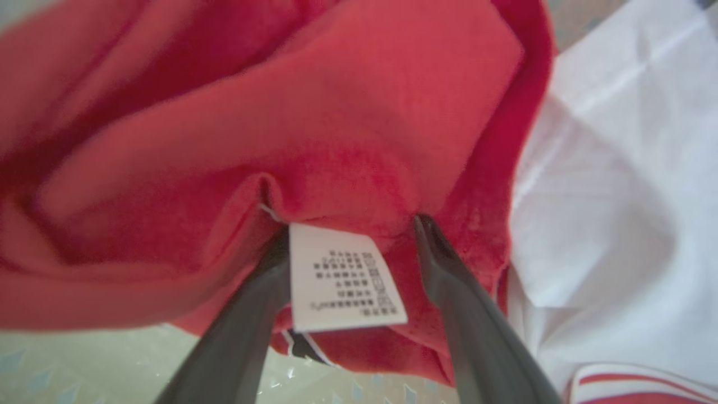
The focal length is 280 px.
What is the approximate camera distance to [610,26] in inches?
3.62

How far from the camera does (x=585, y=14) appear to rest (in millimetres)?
97
